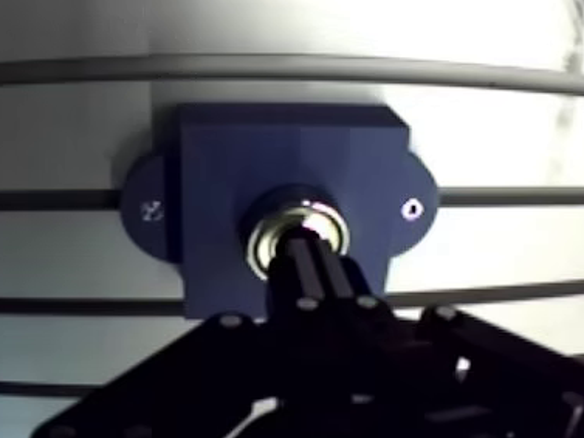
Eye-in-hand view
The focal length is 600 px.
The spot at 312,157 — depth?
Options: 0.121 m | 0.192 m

0.192 m

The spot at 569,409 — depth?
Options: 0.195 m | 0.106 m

0.106 m

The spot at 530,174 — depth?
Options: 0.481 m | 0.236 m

0.236 m

